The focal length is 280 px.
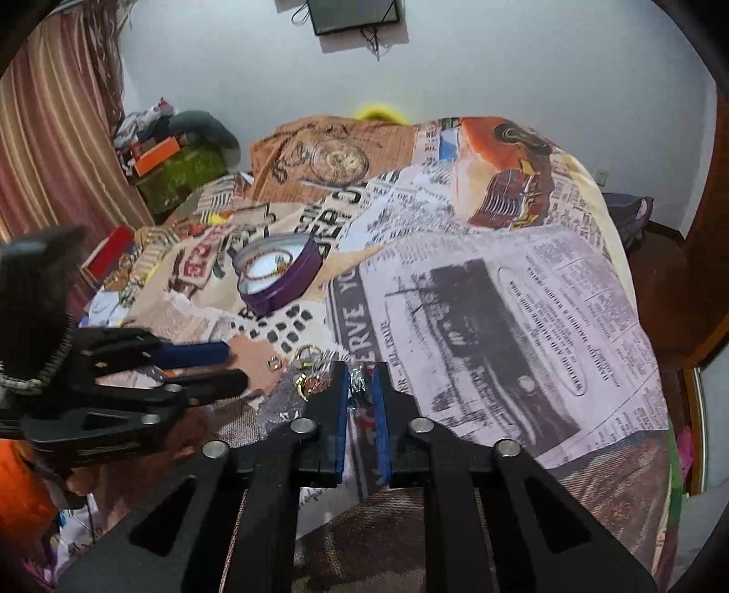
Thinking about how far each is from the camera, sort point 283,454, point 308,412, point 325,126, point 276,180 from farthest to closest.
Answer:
point 325,126, point 276,180, point 308,412, point 283,454

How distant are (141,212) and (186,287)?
5.458 ft

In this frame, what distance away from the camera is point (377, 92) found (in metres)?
1.08

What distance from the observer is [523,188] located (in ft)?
1.30

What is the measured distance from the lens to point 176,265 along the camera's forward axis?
0.37m

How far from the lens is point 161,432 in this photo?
3.59 inches

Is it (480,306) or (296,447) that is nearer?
(296,447)

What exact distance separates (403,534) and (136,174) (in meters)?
1.92

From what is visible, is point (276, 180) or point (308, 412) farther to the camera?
point (276, 180)

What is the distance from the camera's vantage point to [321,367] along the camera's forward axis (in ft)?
0.60

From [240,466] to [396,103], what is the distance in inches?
57.56

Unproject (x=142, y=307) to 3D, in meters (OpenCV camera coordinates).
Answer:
(-0.357, 0.010, 0.375)

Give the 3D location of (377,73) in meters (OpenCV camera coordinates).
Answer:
(0.105, -1.072, 1.001)

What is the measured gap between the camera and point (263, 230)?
0.37 m

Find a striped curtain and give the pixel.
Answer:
[46,137]

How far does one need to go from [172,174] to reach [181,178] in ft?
0.21

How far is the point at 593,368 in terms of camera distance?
147 mm

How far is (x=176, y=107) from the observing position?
1.28 m
